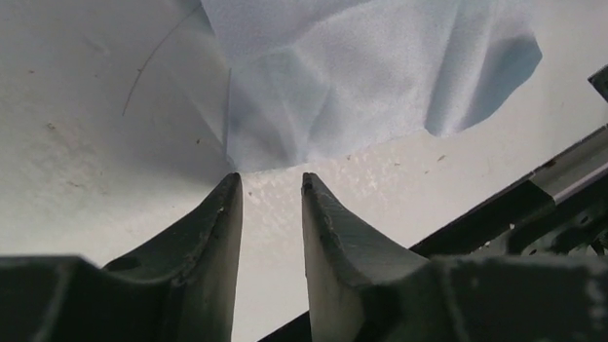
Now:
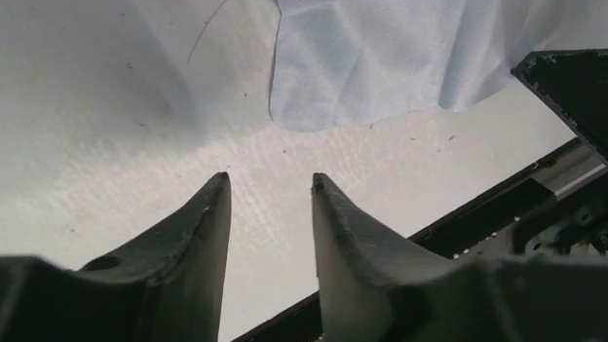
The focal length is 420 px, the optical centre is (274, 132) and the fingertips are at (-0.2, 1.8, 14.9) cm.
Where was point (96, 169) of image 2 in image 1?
[31, 233]
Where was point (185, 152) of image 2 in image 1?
[133, 206]
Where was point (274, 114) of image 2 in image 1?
[233, 158]
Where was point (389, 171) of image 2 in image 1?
[371, 199]
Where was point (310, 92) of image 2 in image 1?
[274, 134]
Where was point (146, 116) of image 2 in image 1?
[80, 175]
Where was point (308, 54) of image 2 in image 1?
[267, 96]
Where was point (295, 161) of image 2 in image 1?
[264, 201]
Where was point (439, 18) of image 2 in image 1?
[424, 38]
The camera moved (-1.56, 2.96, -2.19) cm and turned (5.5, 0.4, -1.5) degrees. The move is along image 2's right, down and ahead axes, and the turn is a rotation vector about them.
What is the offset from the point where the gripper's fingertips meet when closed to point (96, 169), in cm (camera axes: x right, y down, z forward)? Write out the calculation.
Same point in image 1: (31, 233)
Lens distortion: small
Without the rotation = (31, 233) rotated by (-5.5, -0.4, 1.5) degrees = (17, 271)
Disparity in y = 271 - 169 = 102 px
Pixels from centre = 271 - 132 = 139 px
Depth = (focal length * move down - pixels from centre * move ahead) / disparity = (420 * 2.96 - 139 * (-2.19)) / 102 = (1243.2 - (-304.41)) / 102 = 1547.61 / 102 = 15.2 cm
Right of the camera = (x - centre x) * depth / focal length = (96 - 274) * 15.2 / 420 = -6.4 cm
Down from the camera = (y - centre y) * depth / focal length = (169 - 132) * 15.2 / 420 = 1.3 cm
From the fingertips = (right, down, depth) - fingertips = (-6.4, 1.3, 15.2) - (-0.2, 1.8, 14.9) = (-6.2, -0.5, 0.3) cm
Between the fingers? no
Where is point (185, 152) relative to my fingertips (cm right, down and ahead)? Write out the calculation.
Same point in image 1: (133, 206)
Lens distortion: small
Without the rotation = (133, 206) rotated by (-5.5, -0.4, 1.5) degrees = (124, 245)
Disparity in y = 245 - 152 = 93 px
Pixels from centre = 245 - 132 = 113 px
Depth = (focal length * move down - pixels from centre * move ahead) / disparity = (420 * 2.96 - 113 * (-2.19)) / 93 = (1243.2 - (-247.47)) / 93 = 1490.67 / 93 = 16.0 cm
Right of the camera = (x - centre x) * depth / focal length = (185 - 274) * 16.0 / 420 = -3.4 cm
Down from the camera = (y - centre y) * depth / focal length = (152 - 132) * 16.0 / 420 = 0.8 cm
From the fingertips = (right, down, depth) - fingertips = (-3.4, 0.8, 16.0) - (-0.2, 1.8, 14.9) = (-3.2, -1.0, 1.1) cm
Between the fingers? maybe
